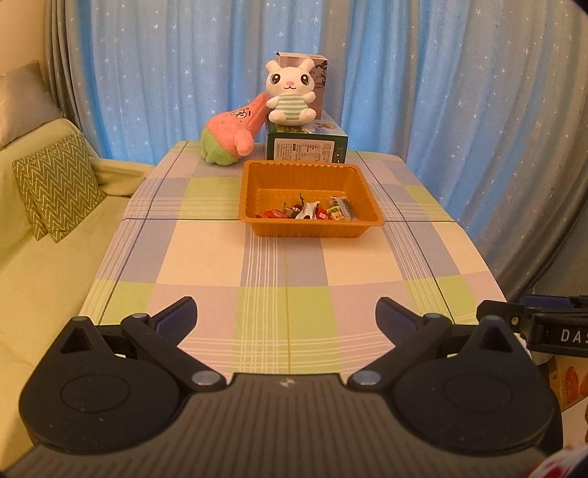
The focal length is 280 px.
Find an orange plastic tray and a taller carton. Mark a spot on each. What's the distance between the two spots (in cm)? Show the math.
Orange plastic tray: at (270, 185), depth ~ 65.5 cm
Taller carton: at (284, 59), depth ~ 63.7 cm
Difference across the image ~ 35.5 cm
Depth difference = 65.5 - 63.7 = 1.8 cm
Straight-line distance = sqrt(difference across the image**2 + depth difference**2) = sqrt(35.5**2 + 1.8**2) = 35.5 cm
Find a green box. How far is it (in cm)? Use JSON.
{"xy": [317, 141], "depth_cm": 66.7}
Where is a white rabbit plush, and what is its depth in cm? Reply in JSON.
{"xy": [290, 85], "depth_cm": 61.3}
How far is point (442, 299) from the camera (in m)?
0.443
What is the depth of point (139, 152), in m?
1.244
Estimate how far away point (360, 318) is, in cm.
41.3
